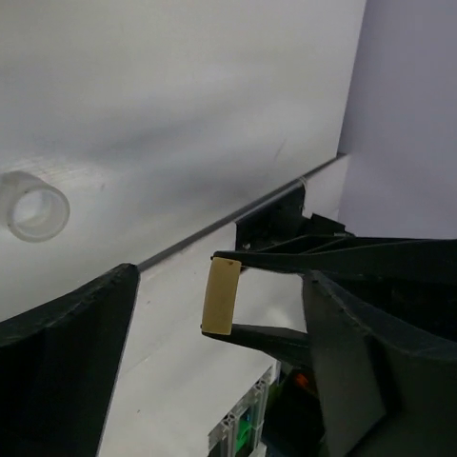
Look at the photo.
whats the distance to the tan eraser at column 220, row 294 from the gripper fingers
Estimated at 0.7 in.

